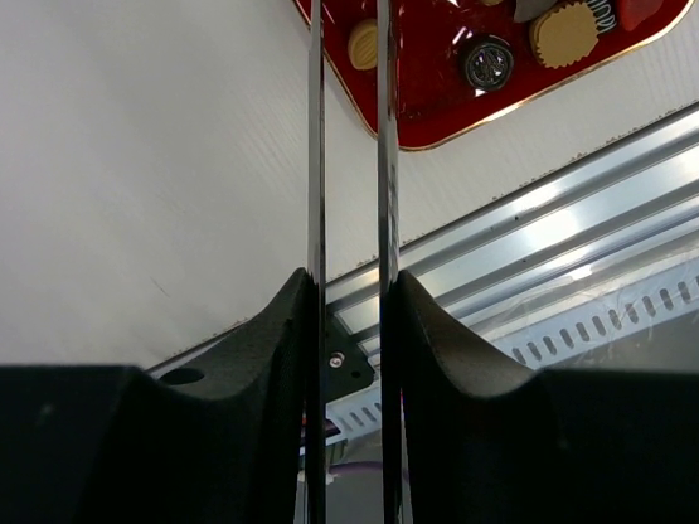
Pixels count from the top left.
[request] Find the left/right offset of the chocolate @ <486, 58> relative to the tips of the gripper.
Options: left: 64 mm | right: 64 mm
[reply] right: 64 mm
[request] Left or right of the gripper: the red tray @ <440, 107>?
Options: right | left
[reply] right
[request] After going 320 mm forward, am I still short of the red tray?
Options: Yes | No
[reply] No
